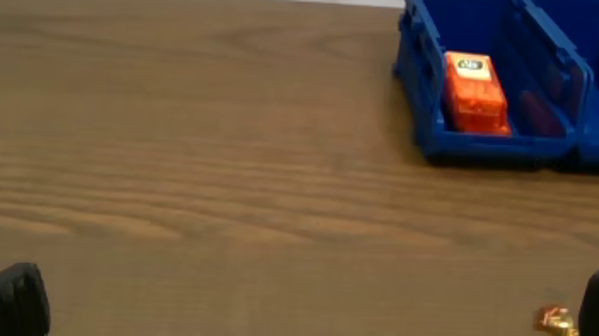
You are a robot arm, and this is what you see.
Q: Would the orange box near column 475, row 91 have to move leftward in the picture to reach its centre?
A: yes
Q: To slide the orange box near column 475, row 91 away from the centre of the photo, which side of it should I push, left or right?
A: left
